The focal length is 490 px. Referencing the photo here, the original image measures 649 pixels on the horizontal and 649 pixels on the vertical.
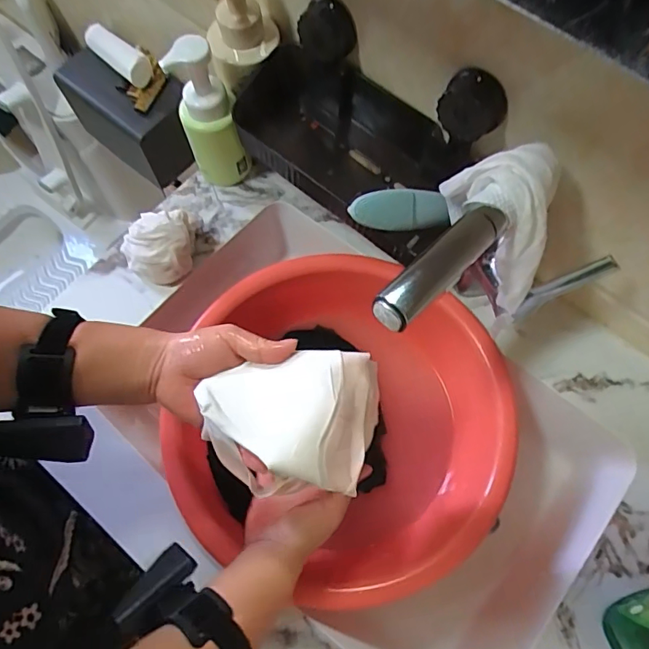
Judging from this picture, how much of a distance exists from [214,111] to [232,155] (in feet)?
0.194

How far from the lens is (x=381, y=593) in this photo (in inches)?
17.47

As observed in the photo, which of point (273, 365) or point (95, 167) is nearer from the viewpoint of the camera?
point (273, 365)

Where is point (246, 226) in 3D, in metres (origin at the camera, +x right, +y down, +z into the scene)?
(-0.096, -0.119, 0.609)

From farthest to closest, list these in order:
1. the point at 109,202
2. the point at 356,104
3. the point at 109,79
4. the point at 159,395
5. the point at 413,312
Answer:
the point at 109,202
the point at 109,79
the point at 356,104
the point at 159,395
the point at 413,312

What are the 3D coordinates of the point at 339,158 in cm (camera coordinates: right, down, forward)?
(1.6, -18.3, 55.3)

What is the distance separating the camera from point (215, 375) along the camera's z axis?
1.299 feet

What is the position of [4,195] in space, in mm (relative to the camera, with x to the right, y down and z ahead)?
(-886, -355, 1381)

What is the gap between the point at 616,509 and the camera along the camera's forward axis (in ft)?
1.554

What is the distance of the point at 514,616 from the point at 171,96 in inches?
32.57

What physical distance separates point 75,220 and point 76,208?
50 millimetres

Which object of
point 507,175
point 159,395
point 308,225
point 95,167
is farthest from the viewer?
point 95,167

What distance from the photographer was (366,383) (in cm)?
39.2

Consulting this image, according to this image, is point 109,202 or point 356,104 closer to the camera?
point 356,104

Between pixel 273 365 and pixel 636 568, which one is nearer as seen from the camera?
pixel 273 365

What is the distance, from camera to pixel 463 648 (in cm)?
50.3

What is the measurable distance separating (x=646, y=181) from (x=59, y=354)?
0.473 metres

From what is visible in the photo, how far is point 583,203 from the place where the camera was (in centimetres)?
45.2

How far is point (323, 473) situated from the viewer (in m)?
0.366

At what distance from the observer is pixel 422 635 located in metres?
0.521

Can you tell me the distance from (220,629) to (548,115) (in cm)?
48.0

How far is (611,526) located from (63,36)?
1253 millimetres

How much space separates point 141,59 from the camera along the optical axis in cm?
77.6
